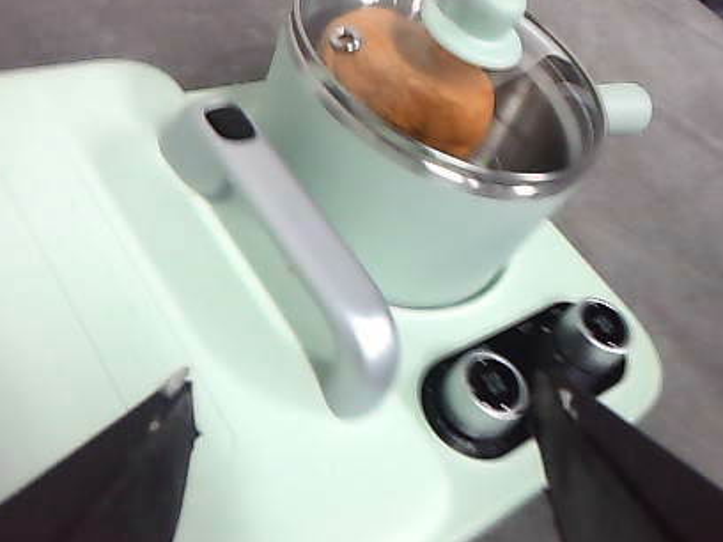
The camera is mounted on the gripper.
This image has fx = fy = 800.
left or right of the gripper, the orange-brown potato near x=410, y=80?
right
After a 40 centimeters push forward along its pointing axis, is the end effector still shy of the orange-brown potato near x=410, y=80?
no
